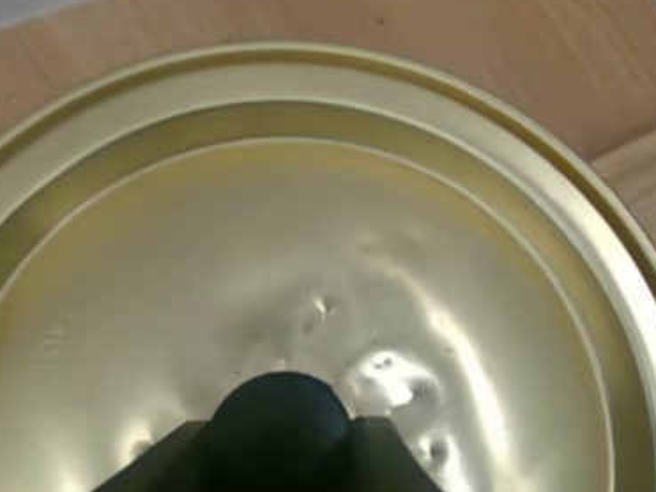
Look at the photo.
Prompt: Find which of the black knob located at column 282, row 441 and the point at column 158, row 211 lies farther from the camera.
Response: point at column 158, row 211

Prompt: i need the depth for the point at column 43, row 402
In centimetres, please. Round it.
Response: 14

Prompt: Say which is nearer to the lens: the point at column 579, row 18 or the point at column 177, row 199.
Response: point at column 177, row 199

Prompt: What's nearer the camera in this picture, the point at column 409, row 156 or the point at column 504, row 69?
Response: point at column 409, row 156

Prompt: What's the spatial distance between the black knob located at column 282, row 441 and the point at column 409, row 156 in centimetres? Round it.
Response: 7

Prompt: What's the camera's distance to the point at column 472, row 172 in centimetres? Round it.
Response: 15

